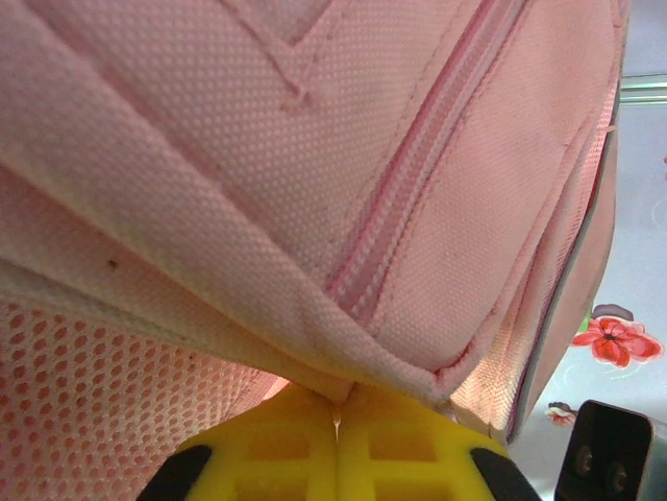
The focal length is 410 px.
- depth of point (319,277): 0.072 meters
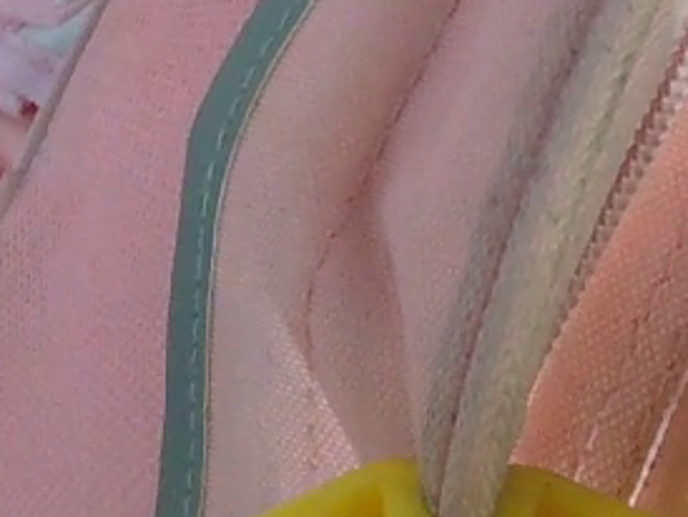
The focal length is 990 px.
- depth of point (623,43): 0.082 meters
